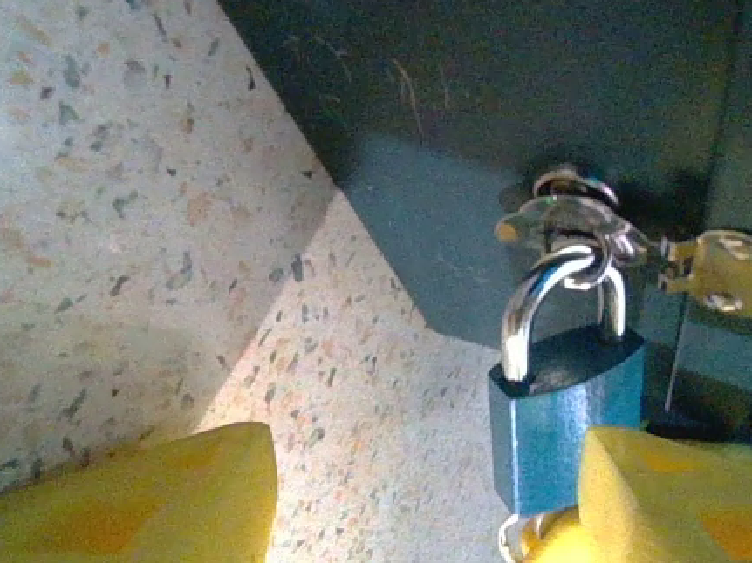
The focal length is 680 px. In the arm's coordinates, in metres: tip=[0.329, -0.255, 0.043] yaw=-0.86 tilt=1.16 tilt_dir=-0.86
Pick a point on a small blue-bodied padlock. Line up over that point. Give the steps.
Small blue-bodied padlock: at (566, 394)
Going straight down, the gripper lands at: (239, 393)
Gap right in the picture ≈ 0.015 m
Gap up in the picture ≈ 0.005 m
Picture right, in the arm's axes = (cos(yaw), sin(yaw)) = (cos(-0.86), sin(-0.86)) = (0.652, -0.758)
Picture up, in the arm's axes = (-sin(yaw), cos(yaw)) = (0.758, 0.652)
Move = gap right × picture right + gap up × picture up = 0.015 × (0.652, -0.758) + 0.005 × (0.758, 0.652) = (0.014, -0.008) m
Target = tip + move = (0.329, -0.255) + (0.014, -0.008) = (0.343, -0.263) m
Length of the move = √(0.014² + (-0.008)²) = 0.016 m
Lined up already (within 0.02 m)? 0.016 < 0.02, so yes
